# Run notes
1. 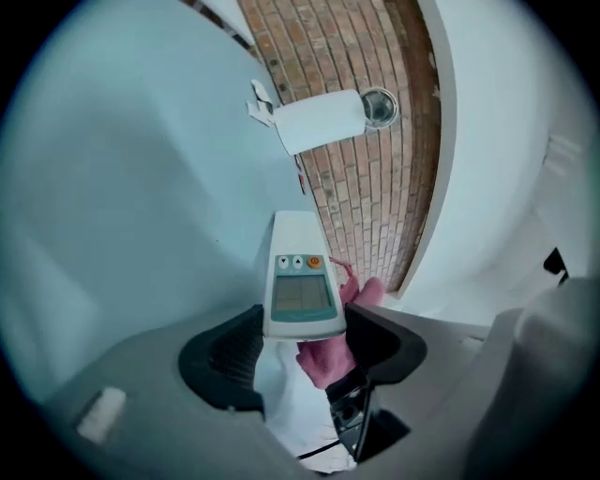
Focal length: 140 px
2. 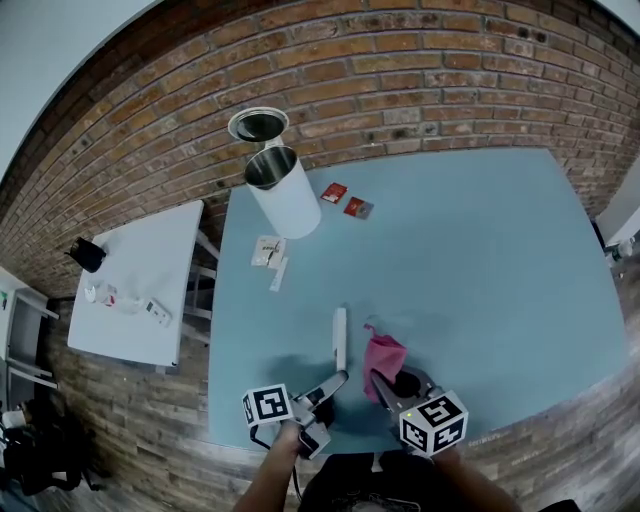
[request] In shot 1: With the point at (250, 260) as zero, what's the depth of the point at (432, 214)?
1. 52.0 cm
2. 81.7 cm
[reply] 1
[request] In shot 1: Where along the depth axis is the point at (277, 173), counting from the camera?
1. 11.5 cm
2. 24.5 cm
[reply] 2
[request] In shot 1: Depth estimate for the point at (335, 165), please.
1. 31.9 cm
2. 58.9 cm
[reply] 2
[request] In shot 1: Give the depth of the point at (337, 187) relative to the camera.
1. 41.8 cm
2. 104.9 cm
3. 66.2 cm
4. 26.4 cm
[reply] 3
